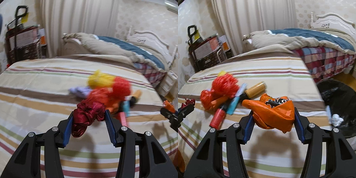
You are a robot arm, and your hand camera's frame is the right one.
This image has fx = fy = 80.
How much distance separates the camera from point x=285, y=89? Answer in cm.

21.1 cm

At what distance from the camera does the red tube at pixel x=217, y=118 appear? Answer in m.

0.157 m

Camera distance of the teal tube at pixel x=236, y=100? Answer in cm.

20.1 cm

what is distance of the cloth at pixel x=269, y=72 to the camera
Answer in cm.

28.3 cm

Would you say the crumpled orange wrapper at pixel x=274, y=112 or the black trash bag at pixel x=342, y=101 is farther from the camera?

the black trash bag

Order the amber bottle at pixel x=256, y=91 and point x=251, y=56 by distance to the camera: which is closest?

the amber bottle at pixel x=256, y=91

